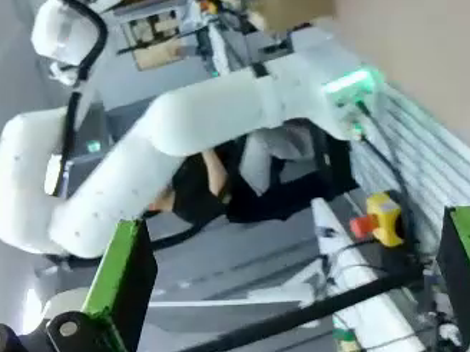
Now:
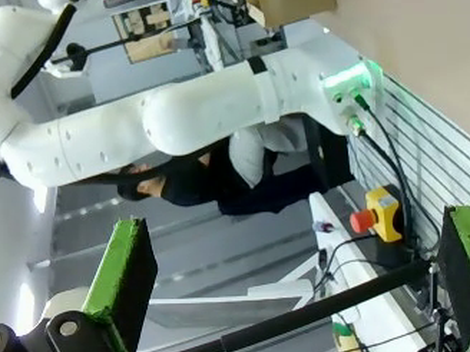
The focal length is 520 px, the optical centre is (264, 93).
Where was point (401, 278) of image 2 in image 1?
[401, 280]
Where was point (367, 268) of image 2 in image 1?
[368, 272]
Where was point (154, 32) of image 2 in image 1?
[162, 39]
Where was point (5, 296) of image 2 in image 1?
[12, 302]
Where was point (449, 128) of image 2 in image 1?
[448, 132]
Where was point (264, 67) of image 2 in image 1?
[265, 72]
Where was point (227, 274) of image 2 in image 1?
[233, 281]
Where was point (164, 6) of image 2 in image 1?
[172, 14]
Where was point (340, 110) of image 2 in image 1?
[341, 116]
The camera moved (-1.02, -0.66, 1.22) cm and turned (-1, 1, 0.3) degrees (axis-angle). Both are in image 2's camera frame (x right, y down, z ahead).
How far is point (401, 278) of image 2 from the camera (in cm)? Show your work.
In image 1: (401, 280)
Lens distortion: too large to triangulate
Depth ≈ 61.7 cm
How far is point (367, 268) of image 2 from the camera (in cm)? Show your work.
In image 1: (368, 272)
Lens distortion: too large to triangulate
Depth ≈ 93.4 cm
